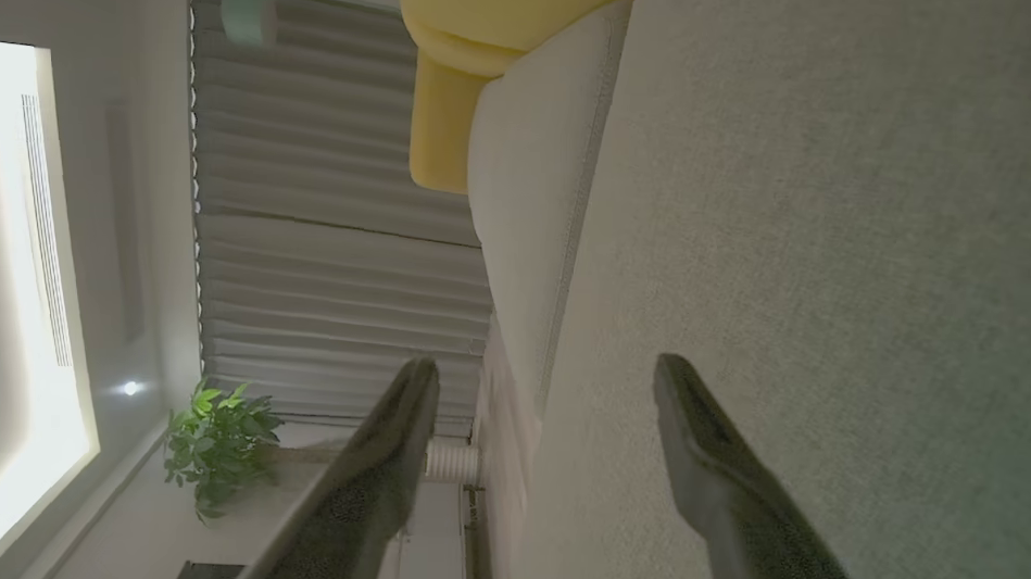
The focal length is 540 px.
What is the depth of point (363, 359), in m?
4.146
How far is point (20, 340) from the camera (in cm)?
273.4
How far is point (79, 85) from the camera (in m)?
2.728
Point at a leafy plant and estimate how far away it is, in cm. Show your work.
Position in the image: (221, 436)
Endpoints: (190, 407), (254, 482)
Span in the image = √((254 - 190)² + (482 - 407)²) = 99 px
True span ≈ 62.4 cm
Distance = focal length · true span / span in the image = 540 · 62.4 / 99 = 340.4 cm
